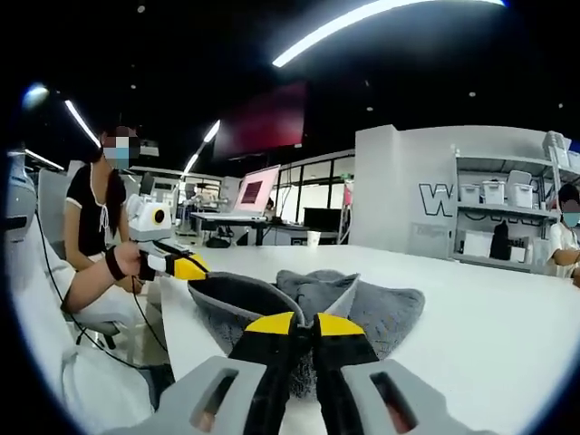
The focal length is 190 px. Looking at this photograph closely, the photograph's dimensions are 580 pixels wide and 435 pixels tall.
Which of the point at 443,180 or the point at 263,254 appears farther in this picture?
the point at 443,180

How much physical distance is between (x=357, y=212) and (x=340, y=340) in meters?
2.933

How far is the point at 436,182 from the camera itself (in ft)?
7.173

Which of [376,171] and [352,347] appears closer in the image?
[352,347]

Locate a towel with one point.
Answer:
(362, 304)

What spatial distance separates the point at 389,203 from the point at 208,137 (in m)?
3.657

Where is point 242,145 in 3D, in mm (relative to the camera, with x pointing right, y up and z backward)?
(-283, 397, -846)

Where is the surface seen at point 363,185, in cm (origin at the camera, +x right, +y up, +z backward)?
(98.5, 64.1, -281.1)

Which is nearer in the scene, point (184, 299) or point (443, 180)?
point (184, 299)

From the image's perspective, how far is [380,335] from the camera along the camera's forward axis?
0.184m

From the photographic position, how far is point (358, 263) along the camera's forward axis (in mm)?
702

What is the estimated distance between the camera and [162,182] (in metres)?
4.979

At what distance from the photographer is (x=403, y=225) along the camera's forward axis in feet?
8.011

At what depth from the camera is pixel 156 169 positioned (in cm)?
480.3

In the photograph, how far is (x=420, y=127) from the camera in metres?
2.339

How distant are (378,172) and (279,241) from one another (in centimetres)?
177.5

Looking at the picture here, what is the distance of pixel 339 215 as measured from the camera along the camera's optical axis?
3237mm

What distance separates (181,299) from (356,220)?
2.834 m
